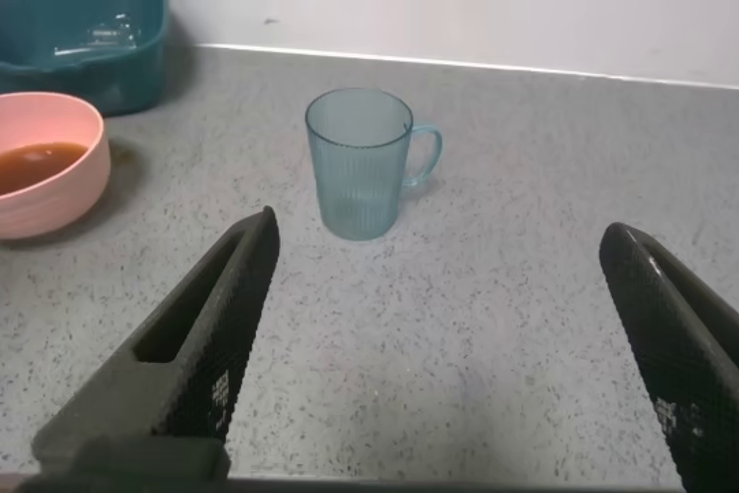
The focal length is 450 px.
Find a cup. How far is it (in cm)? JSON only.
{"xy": [363, 162], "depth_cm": 33.1}
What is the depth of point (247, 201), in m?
0.429
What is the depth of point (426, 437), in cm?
29.6
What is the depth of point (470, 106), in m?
0.574
